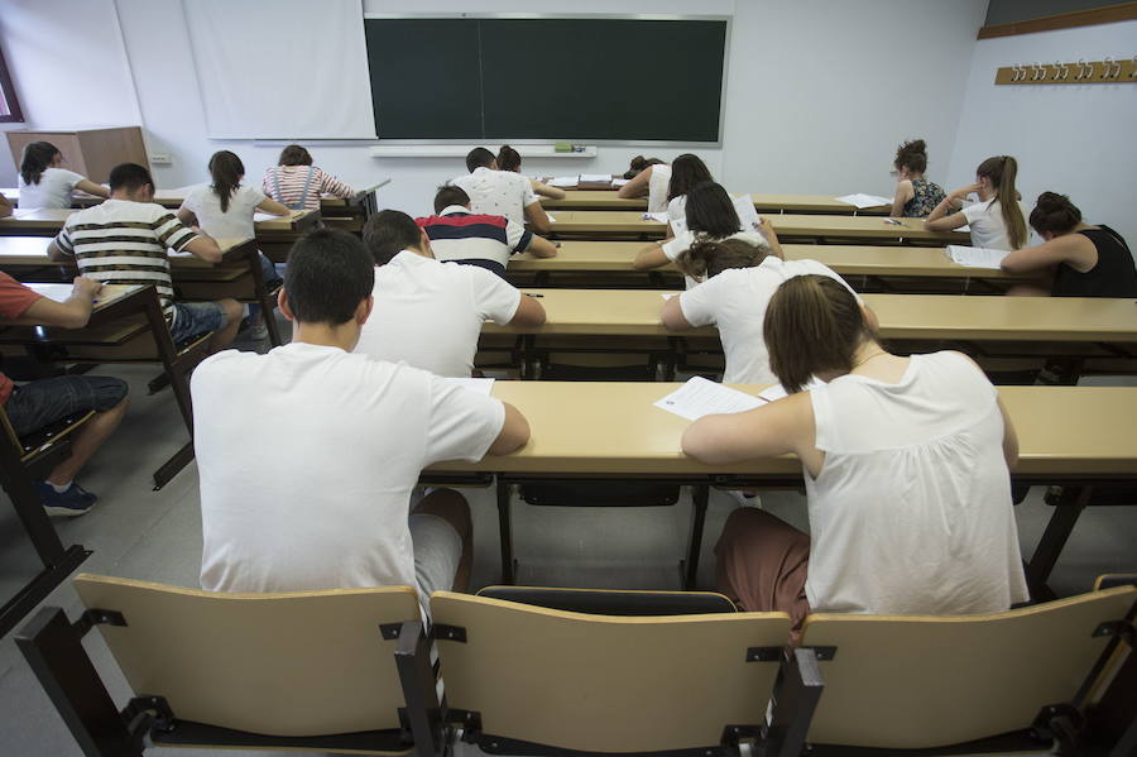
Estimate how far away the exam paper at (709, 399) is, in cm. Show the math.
Endpoints: (654, 404), (764, 401)
Actual size ≈ 29.1 cm
Size in pixels = √((764 - 654)² + (404 - 401)²) = 110 px
Focal length ≈ 600 px
Depth = focal length · actual size / size in pixels = 600 · 29.1 / 110 = 158.7 cm
